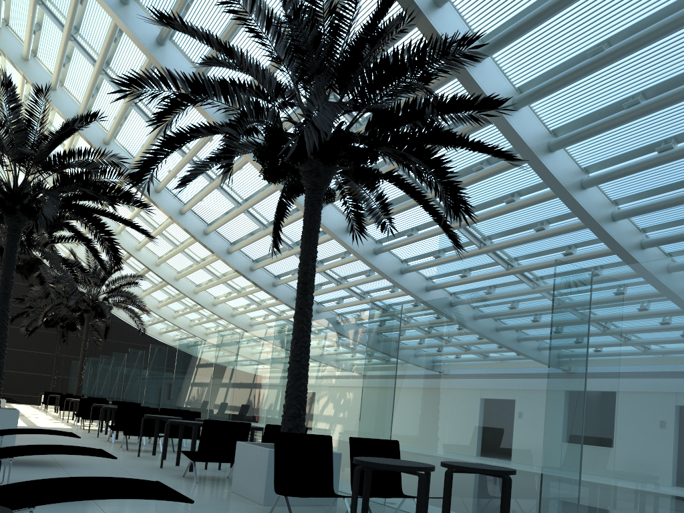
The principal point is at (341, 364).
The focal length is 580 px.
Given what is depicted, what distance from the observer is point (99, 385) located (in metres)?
24.3

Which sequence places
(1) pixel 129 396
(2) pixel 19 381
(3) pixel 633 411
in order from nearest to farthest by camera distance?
(3) pixel 633 411 → (1) pixel 129 396 → (2) pixel 19 381

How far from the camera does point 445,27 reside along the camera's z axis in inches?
326

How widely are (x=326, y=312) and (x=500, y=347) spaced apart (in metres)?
15.3

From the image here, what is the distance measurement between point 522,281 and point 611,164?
168 inches

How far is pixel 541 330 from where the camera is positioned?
18.9 feet

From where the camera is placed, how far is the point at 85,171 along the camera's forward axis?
10.9 meters

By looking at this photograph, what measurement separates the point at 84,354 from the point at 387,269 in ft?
47.7

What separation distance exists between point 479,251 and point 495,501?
323 inches

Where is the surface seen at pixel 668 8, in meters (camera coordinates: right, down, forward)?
(4.02, -4.39, 7.17)

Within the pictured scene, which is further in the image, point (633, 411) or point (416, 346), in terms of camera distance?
point (416, 346)

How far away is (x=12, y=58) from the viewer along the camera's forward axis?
16.1 metres

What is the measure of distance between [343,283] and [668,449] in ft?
45.6

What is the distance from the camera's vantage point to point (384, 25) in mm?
7940

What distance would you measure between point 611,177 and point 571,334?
5541mm

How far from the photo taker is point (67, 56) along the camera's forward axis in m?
15.5

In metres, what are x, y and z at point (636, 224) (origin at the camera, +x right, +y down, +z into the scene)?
(5.44, -2.60, 10.78)

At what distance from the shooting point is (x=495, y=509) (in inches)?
235

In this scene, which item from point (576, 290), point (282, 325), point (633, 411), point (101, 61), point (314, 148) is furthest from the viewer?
point (101, 61)

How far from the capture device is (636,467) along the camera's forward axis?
4.78 meters

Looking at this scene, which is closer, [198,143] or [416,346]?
[416,346]

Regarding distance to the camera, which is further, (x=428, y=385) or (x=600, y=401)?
(x=428, y=385)

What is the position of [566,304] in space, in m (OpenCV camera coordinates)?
(1.99, -0.53, 5.16)
